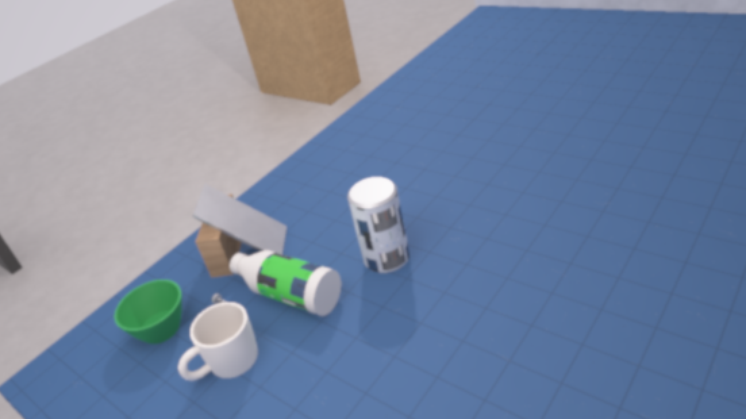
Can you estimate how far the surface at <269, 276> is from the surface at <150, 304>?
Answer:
19.0 cm.
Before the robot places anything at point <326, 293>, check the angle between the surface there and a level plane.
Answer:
90 degrees.
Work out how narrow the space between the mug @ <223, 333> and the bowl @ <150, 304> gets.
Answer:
5.3 cm.
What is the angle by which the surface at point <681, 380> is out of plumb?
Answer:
90 degrees.
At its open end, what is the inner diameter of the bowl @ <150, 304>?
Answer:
8.7 cm.
